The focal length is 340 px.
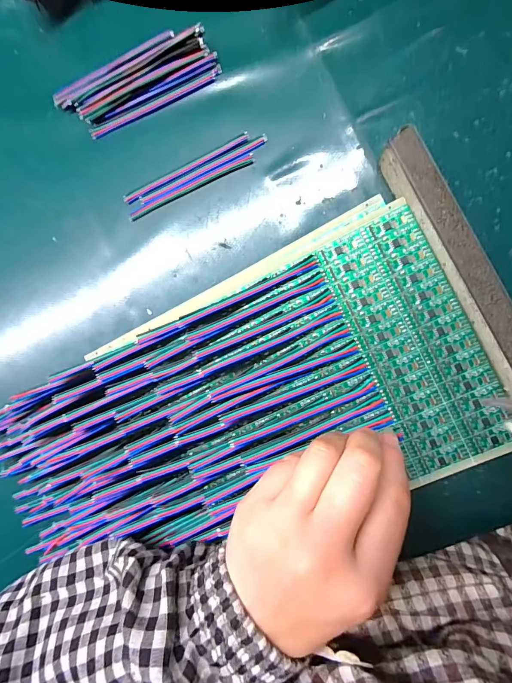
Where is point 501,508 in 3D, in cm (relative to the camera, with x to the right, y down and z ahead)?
(15.5, 10.6, 21.7)

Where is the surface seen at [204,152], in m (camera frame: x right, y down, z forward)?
(-0.037, -0.133, 0.242)

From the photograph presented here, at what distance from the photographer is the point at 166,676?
153mm

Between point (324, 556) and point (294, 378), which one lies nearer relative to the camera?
point (324, 556)

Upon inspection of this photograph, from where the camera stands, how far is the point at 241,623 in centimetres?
16.1

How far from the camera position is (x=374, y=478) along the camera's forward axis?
15.4cm

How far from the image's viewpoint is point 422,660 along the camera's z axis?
198 millimetres

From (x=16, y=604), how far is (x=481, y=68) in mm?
451

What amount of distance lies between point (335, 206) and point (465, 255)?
0.09 meters

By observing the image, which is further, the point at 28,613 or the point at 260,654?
the point at 28,613

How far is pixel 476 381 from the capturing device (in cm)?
20.5

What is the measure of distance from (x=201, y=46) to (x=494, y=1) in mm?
189

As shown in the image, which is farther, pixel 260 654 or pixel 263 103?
pixel 263 103

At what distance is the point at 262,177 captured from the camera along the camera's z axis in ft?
0.78

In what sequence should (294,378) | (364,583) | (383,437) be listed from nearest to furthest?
(364,583) → (383,437) → (294,378)

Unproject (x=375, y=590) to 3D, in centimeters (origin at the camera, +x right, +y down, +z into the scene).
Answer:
(4.9, 10.2, 14.1)

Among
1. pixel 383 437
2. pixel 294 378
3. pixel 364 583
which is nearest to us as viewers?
pixel 364 583

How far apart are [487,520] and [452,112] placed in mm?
261

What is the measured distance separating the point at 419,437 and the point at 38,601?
258mm

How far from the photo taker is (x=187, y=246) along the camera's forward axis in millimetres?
243

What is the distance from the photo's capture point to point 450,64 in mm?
221

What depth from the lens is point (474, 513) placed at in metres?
0.22

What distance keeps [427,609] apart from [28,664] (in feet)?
0.84
